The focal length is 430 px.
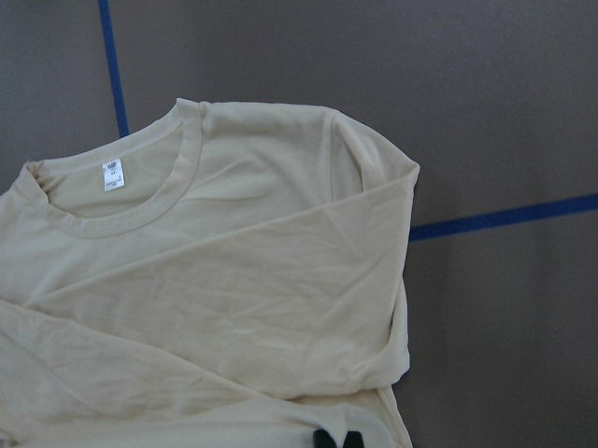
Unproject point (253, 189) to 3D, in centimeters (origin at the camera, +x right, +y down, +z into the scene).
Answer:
(-3.7, -2.7, 34.4)

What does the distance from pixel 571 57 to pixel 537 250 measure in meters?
0.128

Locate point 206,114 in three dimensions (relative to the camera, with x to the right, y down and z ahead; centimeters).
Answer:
(-7.8, -9.0, 35.7)

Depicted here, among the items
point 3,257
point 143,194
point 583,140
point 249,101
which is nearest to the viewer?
point 583,140

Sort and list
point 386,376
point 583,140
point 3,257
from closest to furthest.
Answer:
1. point 583,140
2. point 386,376
3. point 3,257

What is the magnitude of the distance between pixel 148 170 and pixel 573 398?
14.14 inches

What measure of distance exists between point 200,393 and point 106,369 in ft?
0.312

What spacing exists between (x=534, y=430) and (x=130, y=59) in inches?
16.79

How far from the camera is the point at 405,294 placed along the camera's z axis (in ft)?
1.019

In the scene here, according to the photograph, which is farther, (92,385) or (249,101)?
(92,385)

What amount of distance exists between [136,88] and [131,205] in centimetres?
10.3

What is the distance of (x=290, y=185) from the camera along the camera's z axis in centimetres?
33.5

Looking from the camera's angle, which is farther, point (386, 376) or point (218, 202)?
point (218, 202)

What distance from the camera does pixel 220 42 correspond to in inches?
13.97

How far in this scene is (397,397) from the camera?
0.311m

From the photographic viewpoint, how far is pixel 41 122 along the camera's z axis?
40.9cm

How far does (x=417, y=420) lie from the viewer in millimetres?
307

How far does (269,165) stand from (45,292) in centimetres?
24.8

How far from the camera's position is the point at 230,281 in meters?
0.349

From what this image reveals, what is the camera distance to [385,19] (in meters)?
0.315

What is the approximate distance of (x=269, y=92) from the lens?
0.342m

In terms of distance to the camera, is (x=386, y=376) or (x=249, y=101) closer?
(x=386, y=376)

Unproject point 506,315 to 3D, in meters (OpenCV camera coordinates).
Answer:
(0.139, 0.062, 0.290)
